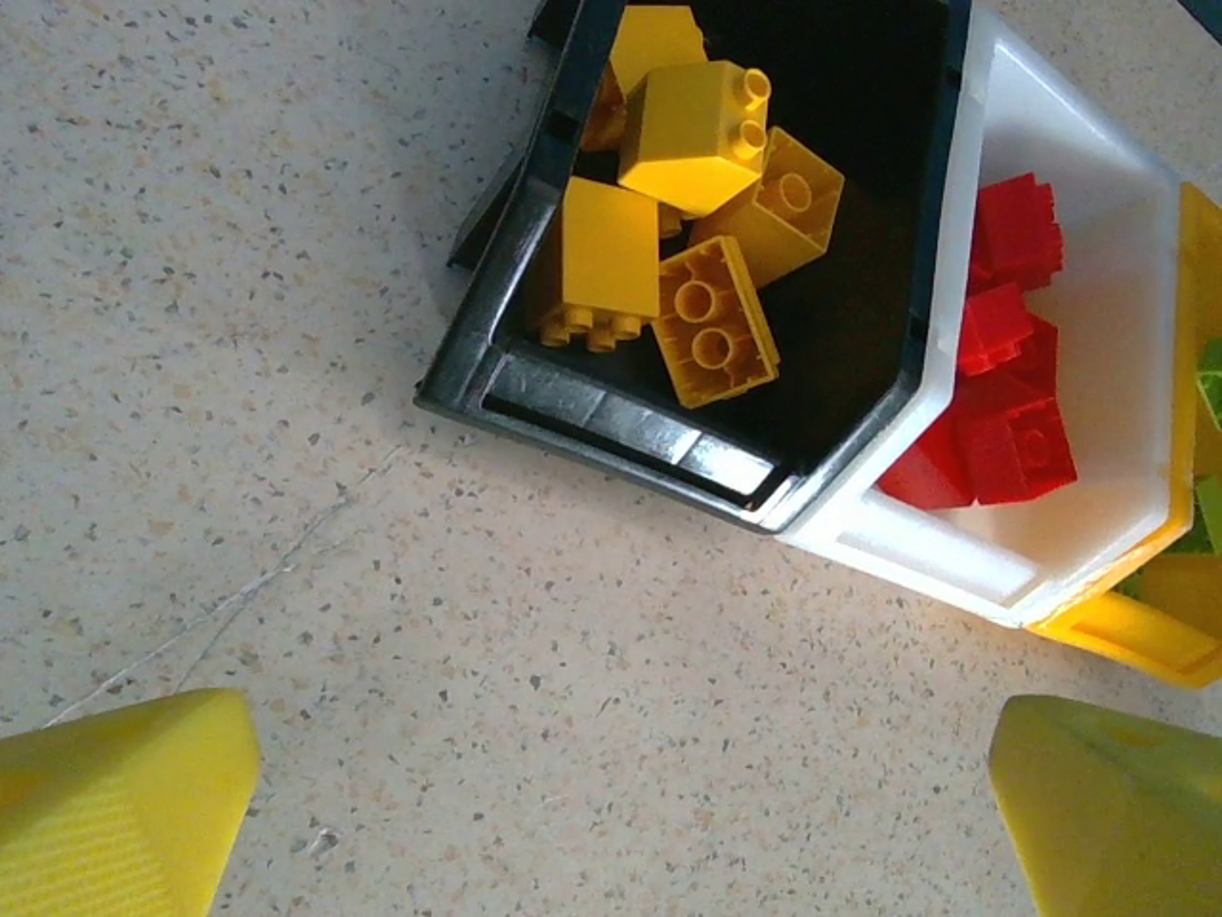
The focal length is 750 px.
would the yellow brick located at [697, 115] be more than 0.09 meters across
A) No
B) Yes
=> A) No
Check which of the yellow brick located at [697, 115] and the red lego located at [999, 325] is farther from the camera.
A) the red lego
B) the yellow brick
=> A) the red lego
